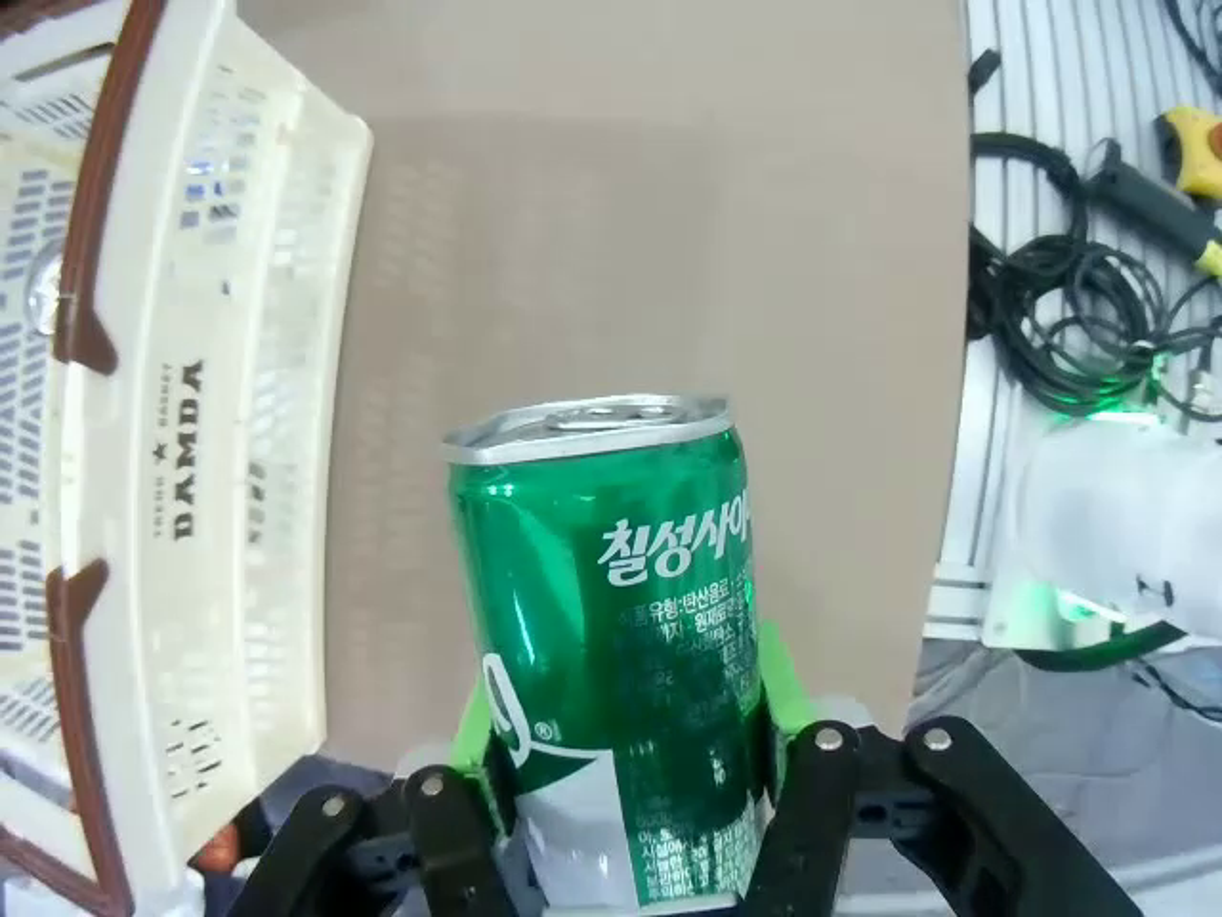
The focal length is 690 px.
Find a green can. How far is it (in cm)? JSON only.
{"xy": [617, 614], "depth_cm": 10.0}
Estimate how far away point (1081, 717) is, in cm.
124.5
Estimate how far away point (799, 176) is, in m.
0.346
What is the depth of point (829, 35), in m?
0.336
